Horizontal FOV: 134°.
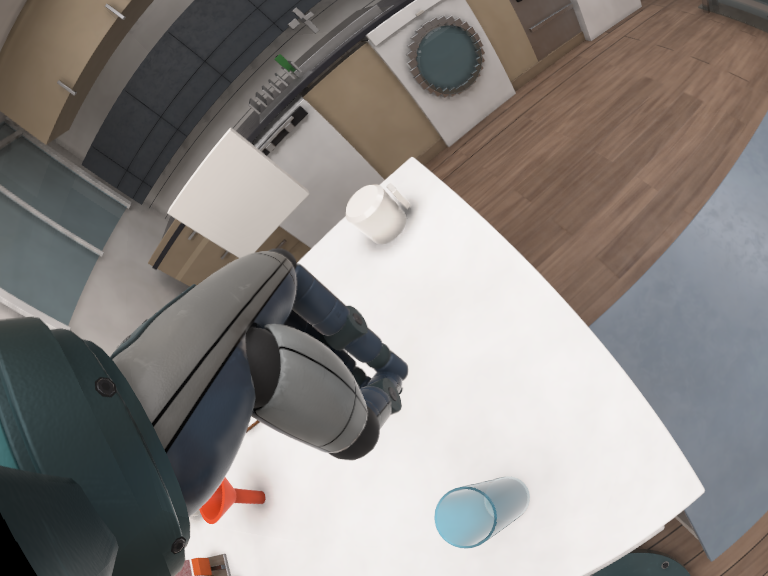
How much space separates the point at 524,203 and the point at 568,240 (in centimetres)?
30.8

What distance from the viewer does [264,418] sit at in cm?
8.0

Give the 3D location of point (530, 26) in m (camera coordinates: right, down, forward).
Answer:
(0.939, -1.676, 1.486)

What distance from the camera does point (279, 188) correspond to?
108.7 centimetres

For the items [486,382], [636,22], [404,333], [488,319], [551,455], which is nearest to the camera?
[551,455]

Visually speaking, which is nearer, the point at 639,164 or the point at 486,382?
the point at 486,382

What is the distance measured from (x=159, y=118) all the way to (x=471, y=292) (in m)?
2.32

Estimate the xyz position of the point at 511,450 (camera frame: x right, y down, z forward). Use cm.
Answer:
(16.0, 20.4, 35.7)

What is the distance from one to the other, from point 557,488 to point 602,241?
1.12 m

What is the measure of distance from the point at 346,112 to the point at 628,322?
1632 mm

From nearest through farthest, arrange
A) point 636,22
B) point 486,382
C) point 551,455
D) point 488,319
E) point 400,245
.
point 551,455
point 486,382
point 488,319
point 400,245
point 636,22

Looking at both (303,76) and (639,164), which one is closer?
(639,164)

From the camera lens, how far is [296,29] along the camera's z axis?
5.983 feet

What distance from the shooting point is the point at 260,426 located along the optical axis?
66.0 cm

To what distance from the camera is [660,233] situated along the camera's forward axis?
947 millimetres

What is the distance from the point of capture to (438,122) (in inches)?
70.31

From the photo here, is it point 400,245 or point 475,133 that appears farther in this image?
point 475,133

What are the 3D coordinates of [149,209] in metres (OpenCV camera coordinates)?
(-1.986, -0.665, 2.237)

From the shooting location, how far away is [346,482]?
0.47 meters

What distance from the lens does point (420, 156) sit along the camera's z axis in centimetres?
193.0

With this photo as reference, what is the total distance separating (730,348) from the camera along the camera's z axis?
39.6 centimetres

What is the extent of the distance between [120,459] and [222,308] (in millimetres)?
48

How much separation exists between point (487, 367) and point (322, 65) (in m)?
1.60
